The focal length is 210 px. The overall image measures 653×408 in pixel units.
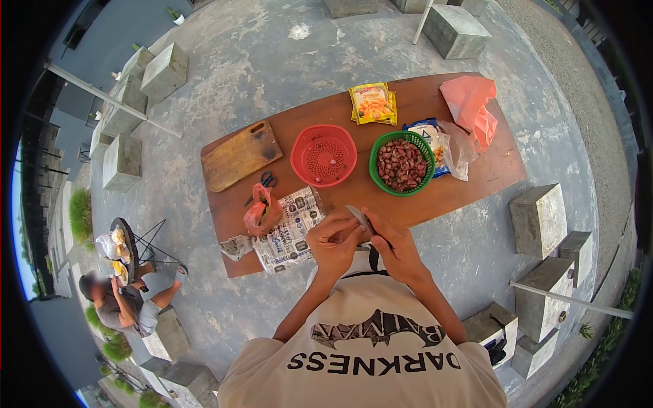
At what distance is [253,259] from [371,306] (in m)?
0.581

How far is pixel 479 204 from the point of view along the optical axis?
4.701 ft

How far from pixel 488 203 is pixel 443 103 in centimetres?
116.5

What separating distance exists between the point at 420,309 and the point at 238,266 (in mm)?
727

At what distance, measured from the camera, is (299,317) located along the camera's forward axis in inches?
14.67

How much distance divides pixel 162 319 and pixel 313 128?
227.7cm

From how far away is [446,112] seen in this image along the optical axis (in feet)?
2.450

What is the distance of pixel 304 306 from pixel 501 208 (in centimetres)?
188.0

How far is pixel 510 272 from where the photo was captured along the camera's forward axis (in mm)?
1388

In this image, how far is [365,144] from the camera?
78.2 cm

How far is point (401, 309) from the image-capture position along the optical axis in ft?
1.044

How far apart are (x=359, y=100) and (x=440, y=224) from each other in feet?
3.781

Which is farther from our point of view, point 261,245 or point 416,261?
point 261,245

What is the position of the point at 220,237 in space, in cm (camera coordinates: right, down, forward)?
(-48.5, 15.8, 79.4)

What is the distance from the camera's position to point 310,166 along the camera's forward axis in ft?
2.584

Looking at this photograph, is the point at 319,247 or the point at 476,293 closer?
the point at 319,247

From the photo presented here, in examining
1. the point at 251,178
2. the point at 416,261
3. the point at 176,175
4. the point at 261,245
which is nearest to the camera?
the point at 416,261

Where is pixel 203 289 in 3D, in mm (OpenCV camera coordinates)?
(-1219, 838, 1564)

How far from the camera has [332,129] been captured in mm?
767

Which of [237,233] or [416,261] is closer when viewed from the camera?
[416,261]

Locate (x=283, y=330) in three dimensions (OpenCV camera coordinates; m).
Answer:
(-0.108, 0.284, 0.384)

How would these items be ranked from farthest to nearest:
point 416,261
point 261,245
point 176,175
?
point 176,175, point 261,245, point 416,261

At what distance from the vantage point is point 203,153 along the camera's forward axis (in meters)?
0.798
